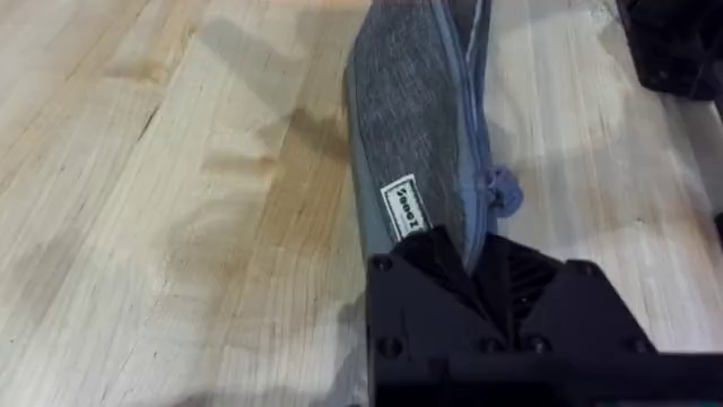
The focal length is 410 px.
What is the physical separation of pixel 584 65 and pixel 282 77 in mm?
270

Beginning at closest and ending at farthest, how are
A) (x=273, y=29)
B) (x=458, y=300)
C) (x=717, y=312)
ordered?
(x=458, y=300), (x=717, y=312), (x=273, y=29)

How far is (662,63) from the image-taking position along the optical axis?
36.7cm

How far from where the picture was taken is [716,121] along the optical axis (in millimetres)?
356

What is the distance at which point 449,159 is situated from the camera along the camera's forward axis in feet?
0.647

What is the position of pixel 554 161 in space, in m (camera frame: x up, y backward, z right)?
(0.035, -0.309, 0.147)

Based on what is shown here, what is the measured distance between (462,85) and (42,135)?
25.9cm

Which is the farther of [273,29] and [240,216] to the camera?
[273,29]

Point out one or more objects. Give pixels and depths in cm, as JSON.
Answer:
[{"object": "bag", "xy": [408, 113], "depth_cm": 22.3}, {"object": "white label", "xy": [408, 209], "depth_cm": 22.1}]

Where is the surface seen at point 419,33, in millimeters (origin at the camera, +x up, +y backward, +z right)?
(93, -221, 33)

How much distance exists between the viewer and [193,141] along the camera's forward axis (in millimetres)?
274

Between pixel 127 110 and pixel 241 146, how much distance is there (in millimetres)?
82

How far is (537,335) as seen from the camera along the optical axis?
0.125 metres

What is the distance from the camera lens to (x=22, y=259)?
0.222m

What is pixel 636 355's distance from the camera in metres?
0.115

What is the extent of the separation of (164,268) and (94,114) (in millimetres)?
125

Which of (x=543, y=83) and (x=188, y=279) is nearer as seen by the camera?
(x=188, y=279)

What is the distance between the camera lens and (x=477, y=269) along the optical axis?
0.548 ft
